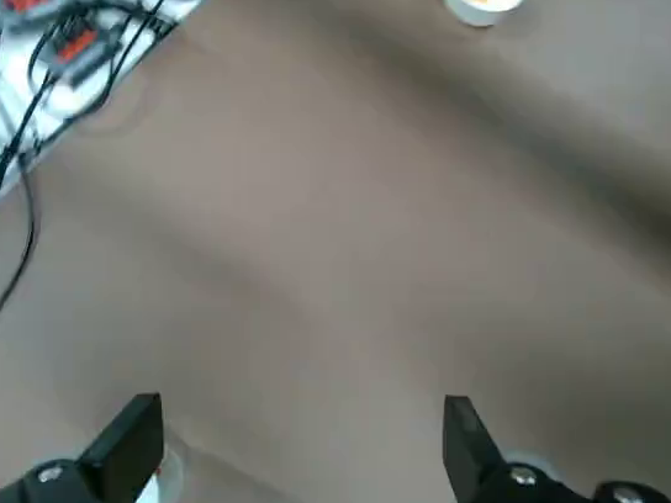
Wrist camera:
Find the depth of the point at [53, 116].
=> 23.1in
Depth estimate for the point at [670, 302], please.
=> 24.9in
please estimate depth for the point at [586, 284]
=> 24.6in
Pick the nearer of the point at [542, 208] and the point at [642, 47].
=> the point at [542, 208]
